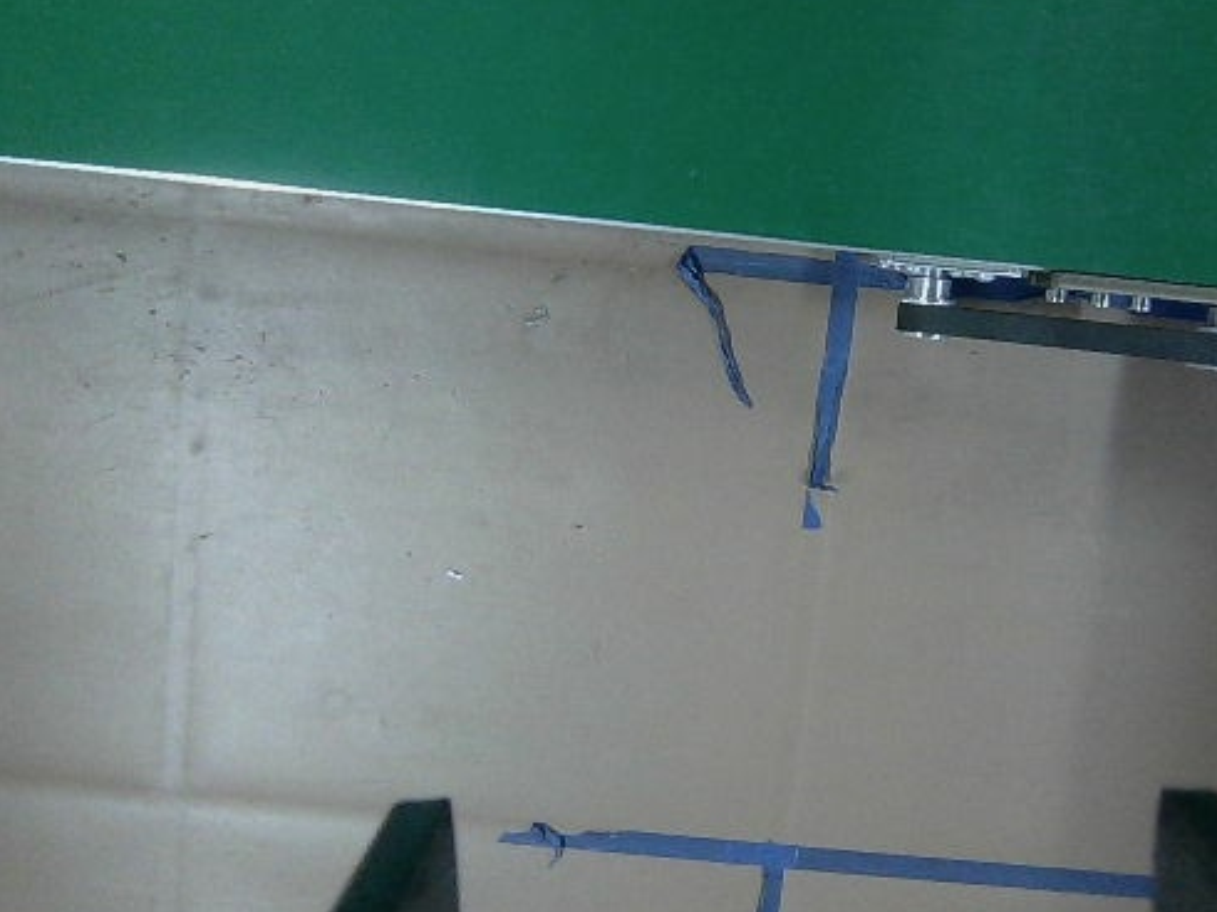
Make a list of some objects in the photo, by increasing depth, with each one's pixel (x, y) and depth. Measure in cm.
1. blue tape: [690, 268]; 44.6 cm
2. blue tape: [724, 261]; 44.6 cm
3. blue tape: [848, 271]; 44.7 cm

